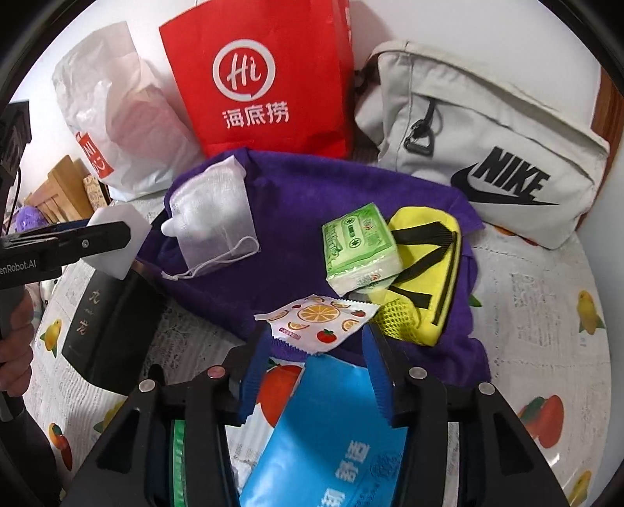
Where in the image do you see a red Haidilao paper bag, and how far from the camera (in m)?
(265, 78), 0.213 m

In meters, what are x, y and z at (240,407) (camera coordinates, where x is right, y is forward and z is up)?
(-0.024, 0.064, -0.045)

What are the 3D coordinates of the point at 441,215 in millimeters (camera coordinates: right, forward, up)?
(98, 169, 39)

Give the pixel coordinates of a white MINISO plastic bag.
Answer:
[113, 113]

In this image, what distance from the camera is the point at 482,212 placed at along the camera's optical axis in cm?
22.3

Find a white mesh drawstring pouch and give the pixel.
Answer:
(213,211)

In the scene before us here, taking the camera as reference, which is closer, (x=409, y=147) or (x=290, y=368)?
(x=290, y=368)

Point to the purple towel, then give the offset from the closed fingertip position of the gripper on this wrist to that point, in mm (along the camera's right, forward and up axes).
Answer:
(312, 187), offset (-7, 156, 132)

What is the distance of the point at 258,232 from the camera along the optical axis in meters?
0.25

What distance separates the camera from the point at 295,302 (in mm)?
185

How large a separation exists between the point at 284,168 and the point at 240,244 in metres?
0.13

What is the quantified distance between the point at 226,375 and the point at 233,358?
0.037 ft

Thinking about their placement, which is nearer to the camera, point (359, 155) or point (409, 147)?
point (409, 147)

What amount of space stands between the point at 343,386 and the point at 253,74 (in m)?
0.32

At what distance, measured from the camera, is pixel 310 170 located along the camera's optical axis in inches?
11.09

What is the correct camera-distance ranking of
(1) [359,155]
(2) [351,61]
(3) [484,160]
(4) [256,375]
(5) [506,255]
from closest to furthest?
(4) [256,375] < (3) [484,160] < (5) [506,255] < (2) [351,61] < (1) [359,155]

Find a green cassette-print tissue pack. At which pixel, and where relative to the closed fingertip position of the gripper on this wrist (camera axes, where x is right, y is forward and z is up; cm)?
(359, 250), offset (2.9, 4.1, 4.7)

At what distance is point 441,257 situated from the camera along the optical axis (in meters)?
0.16

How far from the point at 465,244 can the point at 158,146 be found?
0.42 m

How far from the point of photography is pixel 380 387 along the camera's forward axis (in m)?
0.08

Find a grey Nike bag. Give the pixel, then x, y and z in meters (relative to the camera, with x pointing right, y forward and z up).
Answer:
[488,129], at (0.167, 0.162, 0.133)

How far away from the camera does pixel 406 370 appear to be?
0.08 m

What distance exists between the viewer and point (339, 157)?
296mm
